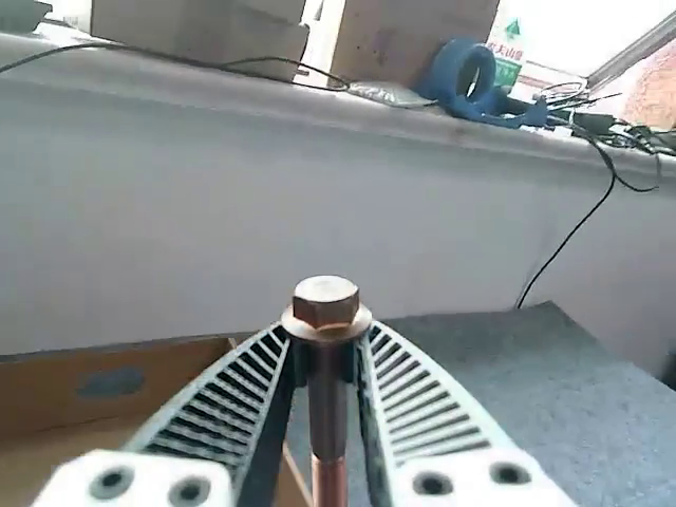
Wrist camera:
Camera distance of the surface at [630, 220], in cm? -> approx. 75.9cm
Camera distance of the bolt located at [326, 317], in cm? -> approx. 10.8cm
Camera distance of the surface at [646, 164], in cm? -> approx. 69.3cm
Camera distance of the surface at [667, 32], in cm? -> approx. 114.5cm
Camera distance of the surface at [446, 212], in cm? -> approx. 59.1cm
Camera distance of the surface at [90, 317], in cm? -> approx. 44.6cm
